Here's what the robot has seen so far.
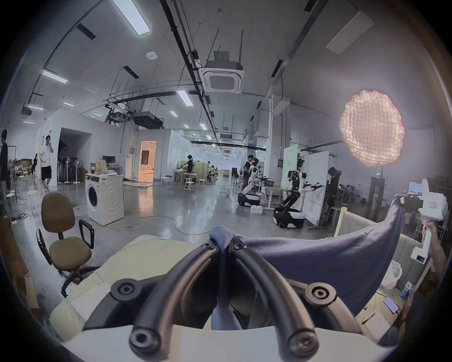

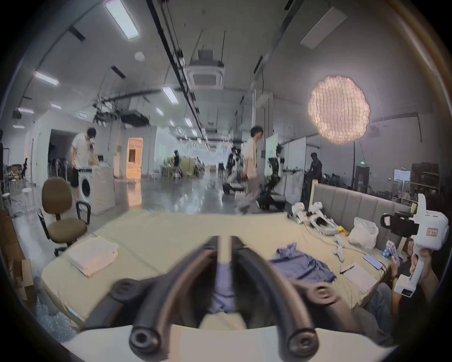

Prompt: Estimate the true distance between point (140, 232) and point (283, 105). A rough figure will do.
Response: around 8.3 m

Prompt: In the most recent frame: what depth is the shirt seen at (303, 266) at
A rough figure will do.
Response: around 0.5 m

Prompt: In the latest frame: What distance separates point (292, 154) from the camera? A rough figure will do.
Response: around 3.4 m

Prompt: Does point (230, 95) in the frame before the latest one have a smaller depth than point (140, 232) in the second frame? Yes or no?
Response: no

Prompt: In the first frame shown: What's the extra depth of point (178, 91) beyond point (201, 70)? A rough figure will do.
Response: around 1.0 m

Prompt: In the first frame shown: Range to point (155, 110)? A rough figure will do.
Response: around 5.9 m

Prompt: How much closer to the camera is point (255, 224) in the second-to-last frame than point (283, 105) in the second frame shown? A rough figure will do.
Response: 3.7 m

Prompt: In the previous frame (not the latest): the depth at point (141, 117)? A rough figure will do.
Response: around 5.0 m

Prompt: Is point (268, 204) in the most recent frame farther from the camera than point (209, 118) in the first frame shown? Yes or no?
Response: no

